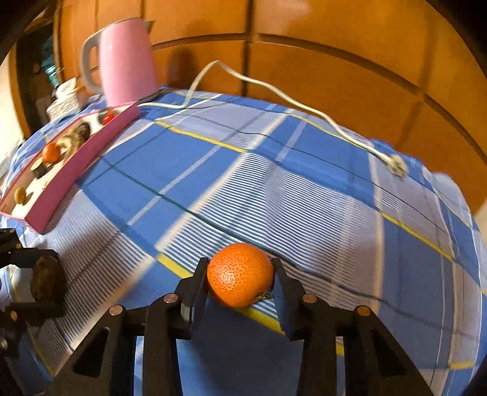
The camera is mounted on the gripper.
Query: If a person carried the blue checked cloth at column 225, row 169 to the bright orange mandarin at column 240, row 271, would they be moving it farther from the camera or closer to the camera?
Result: closer
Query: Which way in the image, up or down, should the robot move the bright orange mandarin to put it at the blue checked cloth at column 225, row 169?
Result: up
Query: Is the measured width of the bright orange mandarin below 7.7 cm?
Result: yes
